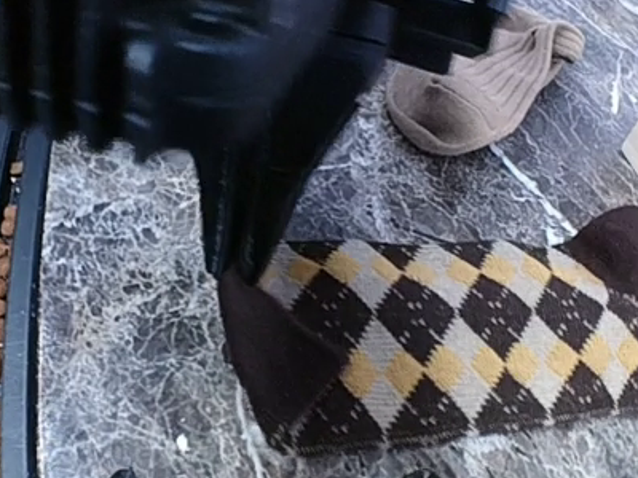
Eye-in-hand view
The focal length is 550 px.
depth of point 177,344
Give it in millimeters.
161
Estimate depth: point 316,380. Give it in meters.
0.151
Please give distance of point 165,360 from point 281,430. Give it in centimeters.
4.0
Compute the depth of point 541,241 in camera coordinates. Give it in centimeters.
22.1
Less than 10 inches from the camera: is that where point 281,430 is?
yes
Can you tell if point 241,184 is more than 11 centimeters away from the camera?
yes
